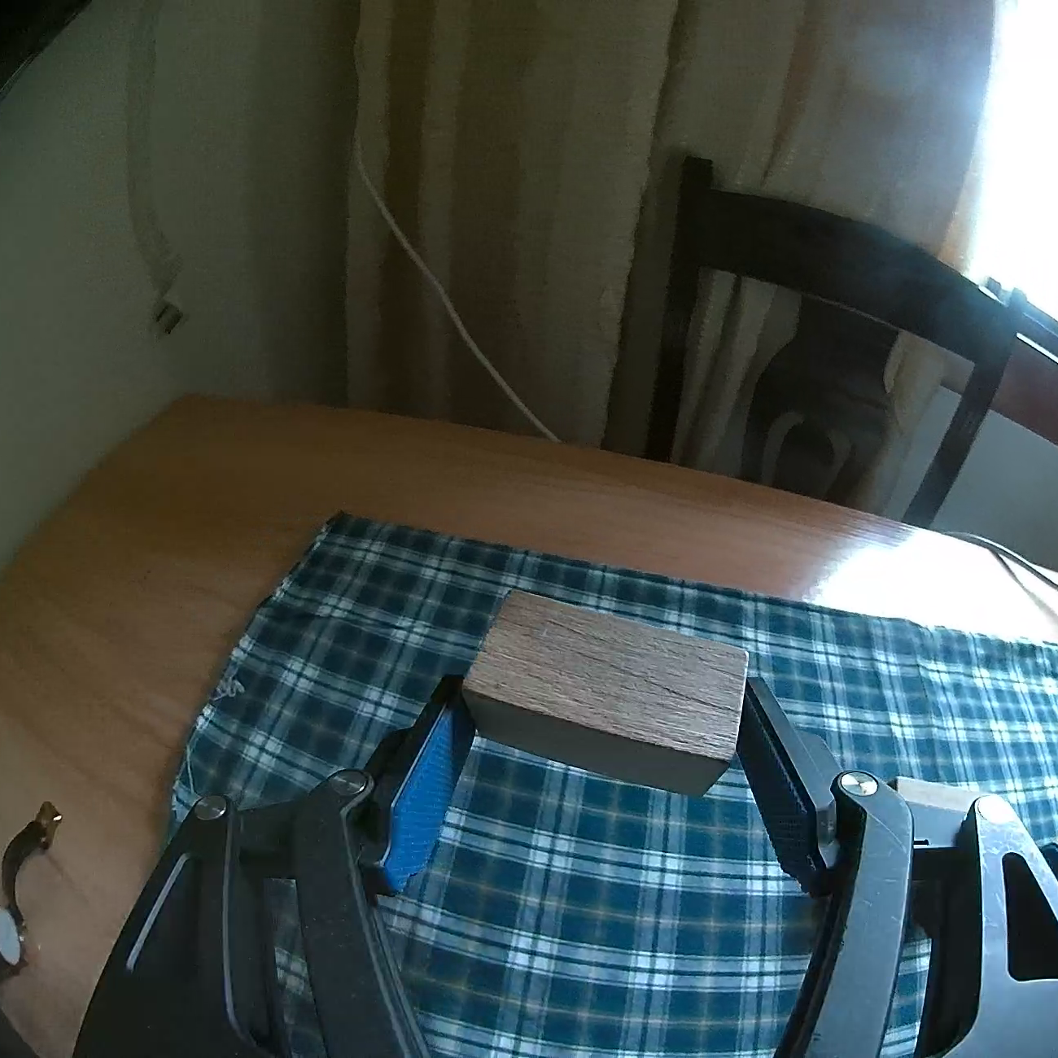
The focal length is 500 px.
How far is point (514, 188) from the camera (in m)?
0.391
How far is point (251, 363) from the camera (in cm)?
42.8
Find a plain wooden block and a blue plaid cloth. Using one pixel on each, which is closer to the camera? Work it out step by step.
Plain wooden block: pixel (583, 688), depth ≈ 10.4 cm
Blue plaid cloth: pixel (579, 912), depth ≈ 13.4 cm
Comparison: 10.4 < 13.4
Closer to the camera: plain wooden block
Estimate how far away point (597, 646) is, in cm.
11.1
